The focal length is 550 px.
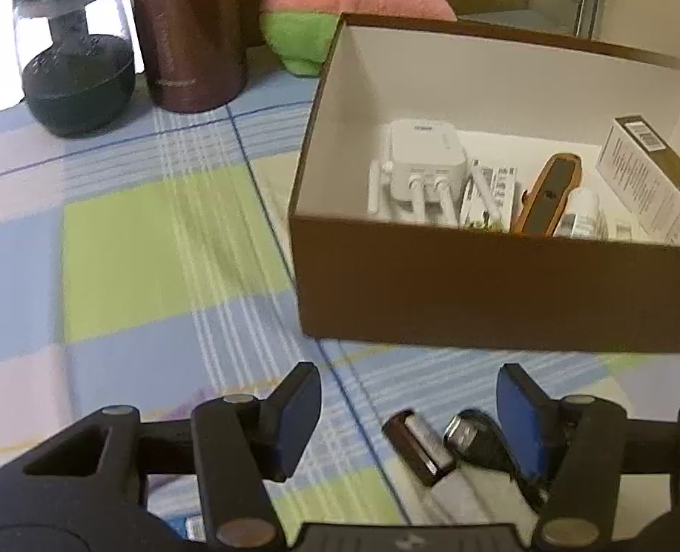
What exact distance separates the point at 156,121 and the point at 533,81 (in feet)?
1.207

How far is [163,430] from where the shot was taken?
9.7 centimetres

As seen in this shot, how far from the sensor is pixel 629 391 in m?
0.339

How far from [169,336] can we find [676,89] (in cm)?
48.6

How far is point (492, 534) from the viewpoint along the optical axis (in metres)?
0.061

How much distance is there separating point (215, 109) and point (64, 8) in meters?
0.189

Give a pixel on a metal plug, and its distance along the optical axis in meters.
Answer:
(480, 441), 0.301 meters

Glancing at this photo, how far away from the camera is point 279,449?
4.20 inches

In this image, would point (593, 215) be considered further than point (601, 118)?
No

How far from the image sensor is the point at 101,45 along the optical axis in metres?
0.477

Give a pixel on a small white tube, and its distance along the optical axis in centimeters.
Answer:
(581, 218), 40.5 centimeters

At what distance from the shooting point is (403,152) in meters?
0.420

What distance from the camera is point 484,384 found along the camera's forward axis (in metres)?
0.349

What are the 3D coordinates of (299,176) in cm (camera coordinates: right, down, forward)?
(-2.3, -5.5, 30.6)

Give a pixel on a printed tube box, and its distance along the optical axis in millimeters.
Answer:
[488,196], 404 millimeters

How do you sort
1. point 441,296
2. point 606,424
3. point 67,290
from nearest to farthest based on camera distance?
point 606,424 → point 441,296 → point 67,290

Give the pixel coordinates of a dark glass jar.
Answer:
(73, 55)

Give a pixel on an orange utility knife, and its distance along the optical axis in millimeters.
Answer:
(551, 193), 434 millimeters

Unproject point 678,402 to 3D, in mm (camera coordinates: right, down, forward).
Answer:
(235, 94, 331)

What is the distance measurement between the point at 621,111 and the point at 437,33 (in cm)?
19.3

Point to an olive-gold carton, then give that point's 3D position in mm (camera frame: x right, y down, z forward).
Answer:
(662,185), at (262, -72, 394)

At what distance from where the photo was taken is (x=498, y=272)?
0.296m

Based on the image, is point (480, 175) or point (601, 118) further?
point (601, 118)
